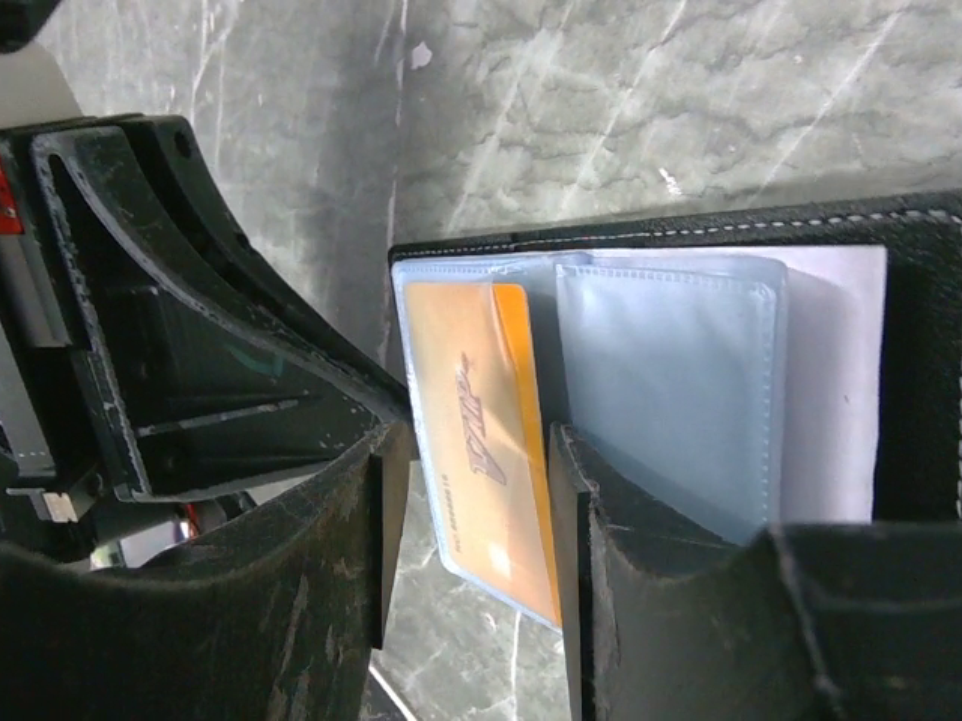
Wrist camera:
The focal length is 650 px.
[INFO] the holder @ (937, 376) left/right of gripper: Right
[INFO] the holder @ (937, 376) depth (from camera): 9.5 cm
